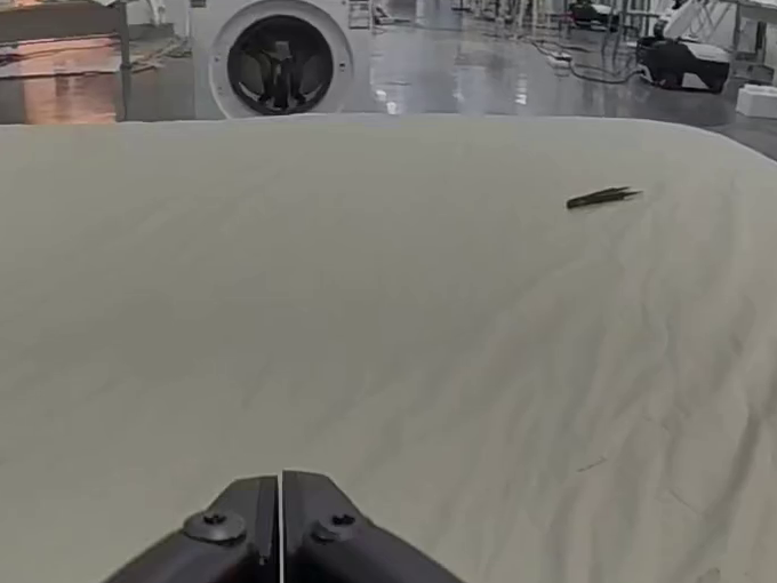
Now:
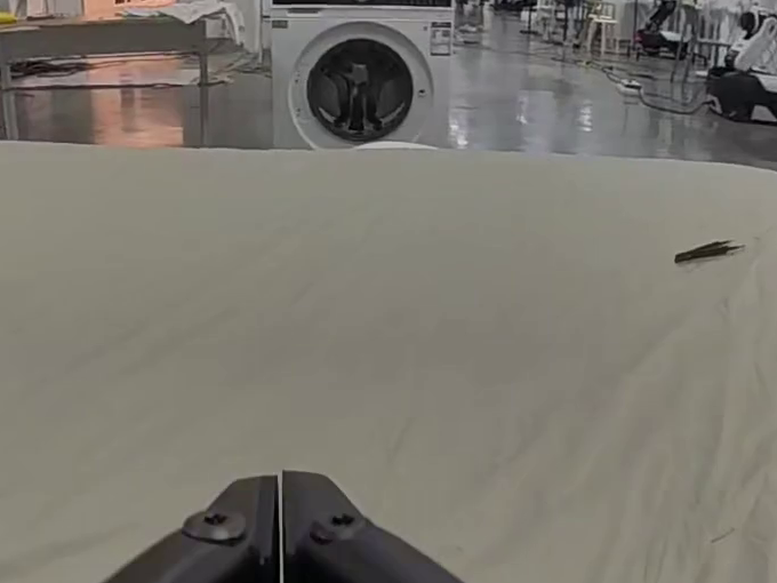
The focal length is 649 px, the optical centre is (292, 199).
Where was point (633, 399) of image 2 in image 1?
[507, 335]
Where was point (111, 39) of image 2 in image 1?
[32, 25]
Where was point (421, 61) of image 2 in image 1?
[339, 34]
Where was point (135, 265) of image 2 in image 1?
[28, 230]
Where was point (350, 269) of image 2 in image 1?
[235, 224]
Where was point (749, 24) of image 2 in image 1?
out of view
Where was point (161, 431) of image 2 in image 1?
[33, 376]
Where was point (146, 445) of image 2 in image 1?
[18, 389]
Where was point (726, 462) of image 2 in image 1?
[601, 393]
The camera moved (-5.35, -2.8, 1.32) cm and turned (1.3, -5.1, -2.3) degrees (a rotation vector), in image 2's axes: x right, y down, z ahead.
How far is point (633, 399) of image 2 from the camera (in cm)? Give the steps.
In image 1: (507, 335)
Lens distortion: too large to triangulate
Estimated depth ≈ 39.2 cm
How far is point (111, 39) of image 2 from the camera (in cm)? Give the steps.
In image 1: (32, 25)
Lens distortion: too large to triangulate
Estimated depth ≈ 202.0 cm
